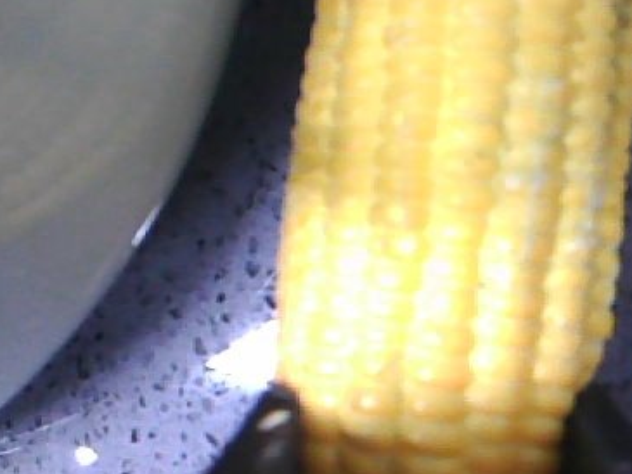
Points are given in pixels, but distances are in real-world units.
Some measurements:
d(the spot at (151, 310), the spot at (59, 336))	0.032 metres
farther from camera (the spot at (59, 336) vs the spot at (496, 121))	The spot at (59, 336)
the spot at (388, 436) camera depth	0.093 metres
the spot at (452, 25) distance from viewpoint	0.095 metres
viewer distance to the spot at (151, 310)	0.157 metres
depth reading for the spot at (421, 398)	0.093 metres
